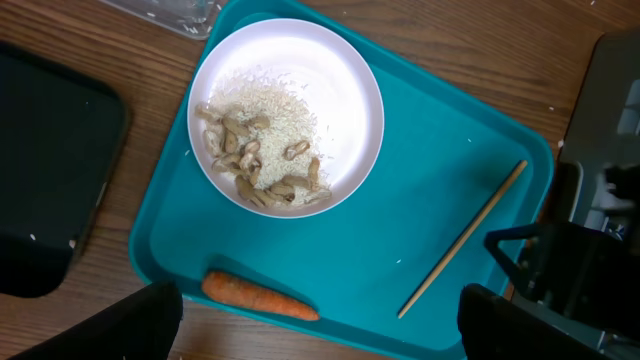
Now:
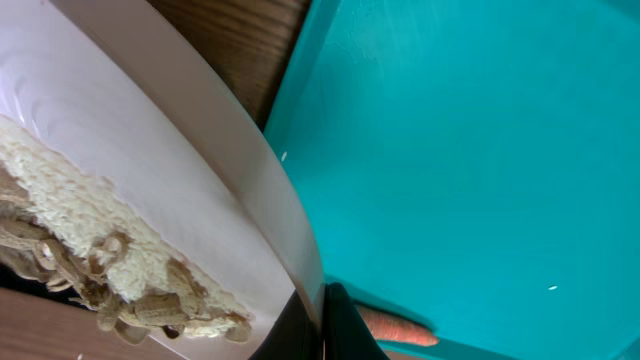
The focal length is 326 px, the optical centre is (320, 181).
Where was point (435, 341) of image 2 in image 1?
[316, 316]
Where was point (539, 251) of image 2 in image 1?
[375, 224]
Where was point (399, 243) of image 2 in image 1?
[268, 225]
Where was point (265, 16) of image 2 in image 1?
[154, 70]
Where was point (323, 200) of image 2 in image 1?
[204, 193]
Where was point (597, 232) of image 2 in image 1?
[410, 205]
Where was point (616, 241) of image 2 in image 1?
[426, 211]
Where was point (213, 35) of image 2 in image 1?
[120, 82]
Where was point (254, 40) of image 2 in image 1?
[148, 85]
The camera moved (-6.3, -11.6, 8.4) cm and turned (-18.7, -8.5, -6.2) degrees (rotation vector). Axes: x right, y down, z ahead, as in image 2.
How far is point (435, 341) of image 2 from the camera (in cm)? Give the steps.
Same point in image 1: (316, 316)
Lens distortion: small
Without the rotation = (316, 316) rotated by (18.7, 8.5, 6.2) degrees = (355, 205)
Shift in y = 205 - 341 = -136 px
Pixels from centre = 205 - 181 = 24 px
Depth = (focal length * move down - pixels from centre * move ahead) / shift = (326 * (-11.6) - 24 * 8.4) / (-136) = (-3781.6 - 201.6) / (-136) = -3983.2 / (-136) = 29.3 cm
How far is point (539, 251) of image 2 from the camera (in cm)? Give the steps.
Same point in image 1: (375, 224)
Lens distortion: small
Without the rotation = (375, 224) rotated by (18.7, 8.5, 6.2) degrees = (428, 125)
Shift in y = 125 - 251 = -126 px
Pixels from centre = 125 - 181 = -56 px
Depth = (focal length * move down - pixels from centre * move ahead) / shift = (326 * (-11.6) - (-56) * 8.4) / (-126) = (-3781.6 - (-470.4)) / (-126) = -3311.2 / (-126) = 26.3 cm
